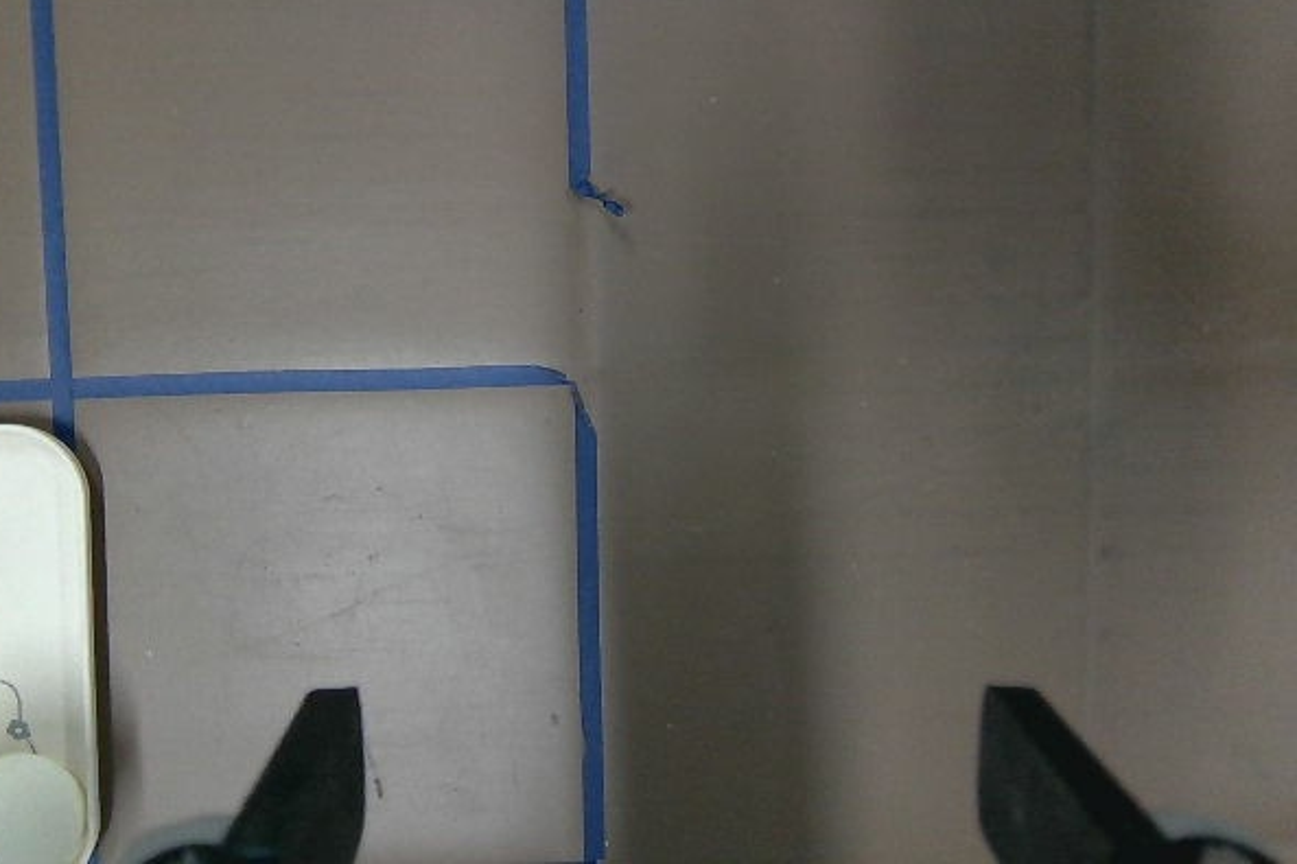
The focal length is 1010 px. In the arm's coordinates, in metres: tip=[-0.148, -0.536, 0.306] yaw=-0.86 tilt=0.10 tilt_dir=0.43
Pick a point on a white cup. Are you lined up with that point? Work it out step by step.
White cup: pixel (20, 808)
Going straight down, the gripper lands at: (616, 457)
Error right in the picture ≈ -0.256 m
Error up in the picture ≈ -0.137 m
Picture right, in the arm's axes = (cos(yaw), sin(yaw)) = (cos(-0.86), sin(-0.86)) = (0.652, -0.758)
Picture up, in the arm's axes = (-sin(yaw), cos(yaw)) = (0.758, 0.652)
Move = error right × picture right + error up × picture up = -0.256 × (0.652, -0.758) + (-0.137) × (0.758, 0.652) = (-0.271, 0.105) m
Goal = tip + move = (-0.148, -0.536) + (-0.271, 0.105) = (-0.419, -0.431) m
Distance to move = √((-0.271)² + 0.105²) = 0.291 m
Lined up (within 0.02 m)? 0.291 ≥ 0.02, so no
